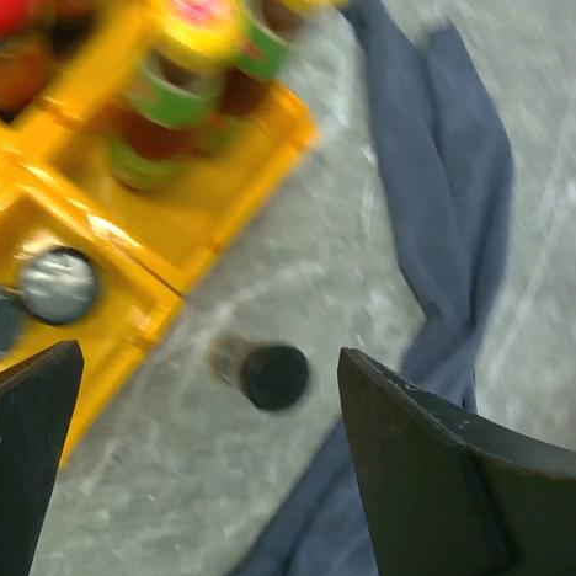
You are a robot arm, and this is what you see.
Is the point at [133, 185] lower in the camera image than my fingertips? no
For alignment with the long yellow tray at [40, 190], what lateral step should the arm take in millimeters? 100 to the left
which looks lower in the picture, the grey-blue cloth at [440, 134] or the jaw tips the jaw tips
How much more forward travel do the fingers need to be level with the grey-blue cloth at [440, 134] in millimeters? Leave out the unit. 299
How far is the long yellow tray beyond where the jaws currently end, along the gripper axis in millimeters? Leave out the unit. 132
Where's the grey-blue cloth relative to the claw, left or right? right
